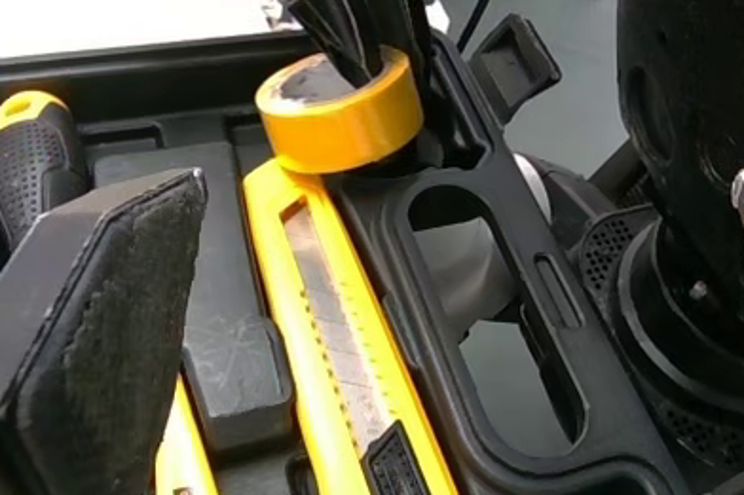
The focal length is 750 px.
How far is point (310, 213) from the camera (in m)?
0.224
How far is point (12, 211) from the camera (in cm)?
20.0
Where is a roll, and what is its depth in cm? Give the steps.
Location: (338, 109)
Edge pixels: (266, 130), (416, 90)
Size in pixels = √((416 − 266)² + (130 − 90)²) = 155 px
Real size ≈ 4.5 cm
Depth = focal length × real size ÷ size in pixels = 750 × 4.5 ÷ 155 = 21.8 cm
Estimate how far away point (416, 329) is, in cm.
20.0
